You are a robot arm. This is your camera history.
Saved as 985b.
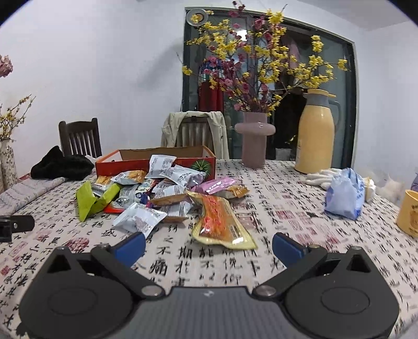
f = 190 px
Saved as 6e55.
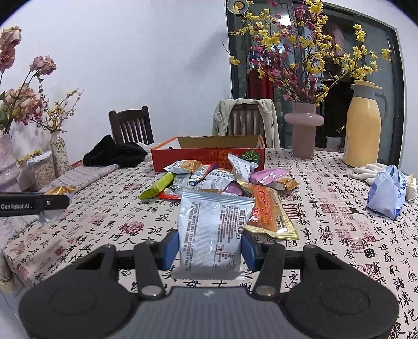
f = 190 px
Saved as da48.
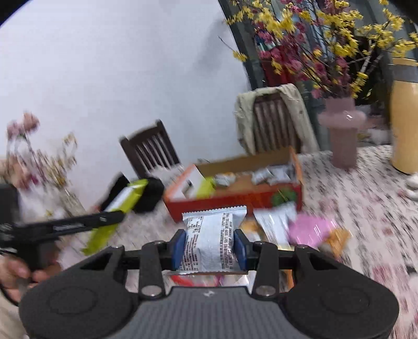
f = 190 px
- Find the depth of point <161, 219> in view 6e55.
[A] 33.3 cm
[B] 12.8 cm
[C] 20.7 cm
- A
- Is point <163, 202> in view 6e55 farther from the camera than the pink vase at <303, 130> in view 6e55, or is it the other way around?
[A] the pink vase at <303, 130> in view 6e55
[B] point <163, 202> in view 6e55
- A
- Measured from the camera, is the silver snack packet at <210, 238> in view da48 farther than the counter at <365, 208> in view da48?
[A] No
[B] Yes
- A
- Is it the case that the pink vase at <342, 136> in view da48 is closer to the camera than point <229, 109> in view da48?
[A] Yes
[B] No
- A
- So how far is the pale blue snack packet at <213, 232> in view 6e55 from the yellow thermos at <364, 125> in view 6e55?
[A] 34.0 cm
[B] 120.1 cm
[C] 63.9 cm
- C
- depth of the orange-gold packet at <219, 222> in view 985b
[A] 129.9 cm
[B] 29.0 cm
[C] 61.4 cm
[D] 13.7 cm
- B
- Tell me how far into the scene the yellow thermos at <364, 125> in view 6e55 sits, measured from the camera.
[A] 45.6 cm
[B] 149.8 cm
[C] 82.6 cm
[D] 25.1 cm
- A
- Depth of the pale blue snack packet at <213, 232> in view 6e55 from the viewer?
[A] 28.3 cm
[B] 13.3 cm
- B
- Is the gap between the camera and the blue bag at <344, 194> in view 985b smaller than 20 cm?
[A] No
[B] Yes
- A
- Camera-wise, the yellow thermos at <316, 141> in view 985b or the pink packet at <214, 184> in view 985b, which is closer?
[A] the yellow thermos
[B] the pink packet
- B
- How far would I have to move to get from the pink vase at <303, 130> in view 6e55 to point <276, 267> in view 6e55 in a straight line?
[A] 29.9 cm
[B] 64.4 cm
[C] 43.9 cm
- B
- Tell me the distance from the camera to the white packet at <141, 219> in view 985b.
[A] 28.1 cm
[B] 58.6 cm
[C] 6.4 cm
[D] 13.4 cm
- A
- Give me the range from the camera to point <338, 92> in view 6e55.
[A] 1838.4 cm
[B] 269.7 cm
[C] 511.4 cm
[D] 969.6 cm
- B
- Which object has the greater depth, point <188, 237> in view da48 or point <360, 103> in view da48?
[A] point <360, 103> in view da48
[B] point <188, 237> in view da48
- A
